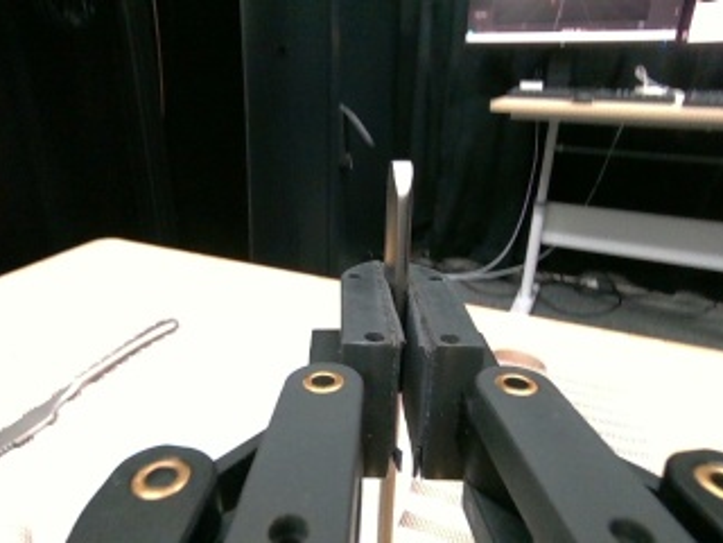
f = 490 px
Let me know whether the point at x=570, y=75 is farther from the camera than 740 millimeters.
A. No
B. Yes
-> B
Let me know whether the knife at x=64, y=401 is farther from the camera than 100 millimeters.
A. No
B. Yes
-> B
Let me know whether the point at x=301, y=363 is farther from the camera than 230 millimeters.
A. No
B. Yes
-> B
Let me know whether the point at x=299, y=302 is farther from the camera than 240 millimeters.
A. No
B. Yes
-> B
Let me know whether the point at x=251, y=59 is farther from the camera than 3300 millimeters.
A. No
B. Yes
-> A
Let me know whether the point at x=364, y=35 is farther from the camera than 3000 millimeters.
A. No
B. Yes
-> A
